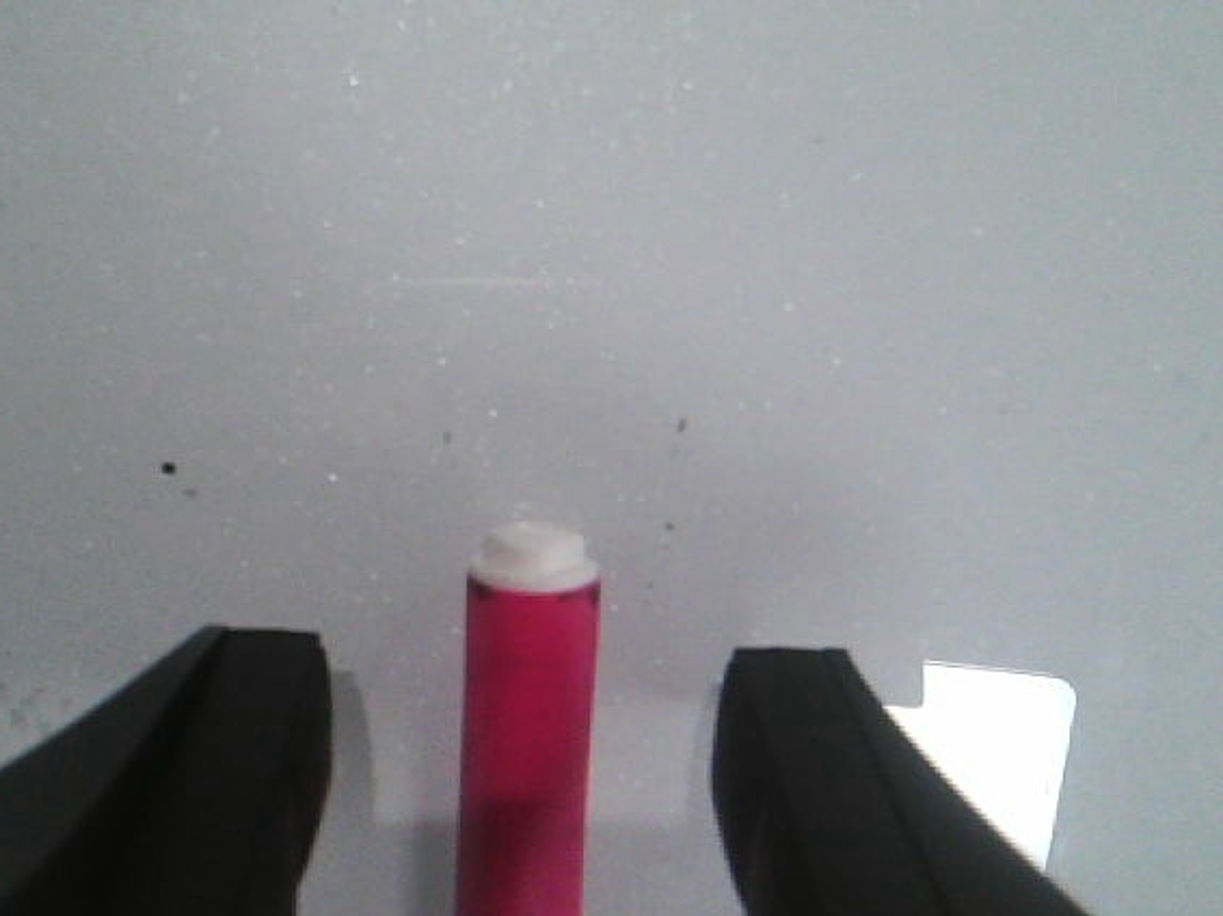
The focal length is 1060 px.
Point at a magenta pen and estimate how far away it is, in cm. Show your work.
Pixel: (534, 577)
Opposite edges: (460, 777), (586, 781)
Apparent span = √((586 - 460)² + (781 - 777)²) = 126 px
Physical span ≈ 1.6 cm
Depth = focal length · physical span / apparent span = 1060 · 1.6 / 126 = 13.5 cm
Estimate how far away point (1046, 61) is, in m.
0.129
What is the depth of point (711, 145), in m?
0.129
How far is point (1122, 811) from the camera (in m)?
0.139
